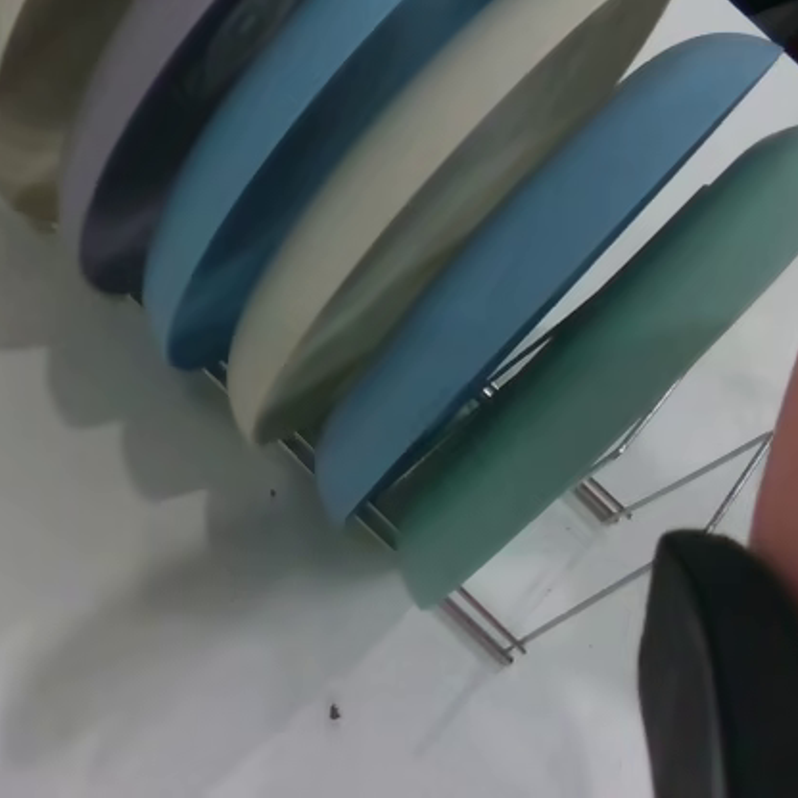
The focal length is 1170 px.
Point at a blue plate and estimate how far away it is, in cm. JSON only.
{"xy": [582, 198], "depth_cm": 28.0}
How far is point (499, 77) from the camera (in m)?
0.277
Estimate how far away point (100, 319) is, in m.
0.411
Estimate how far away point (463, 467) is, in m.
0.323
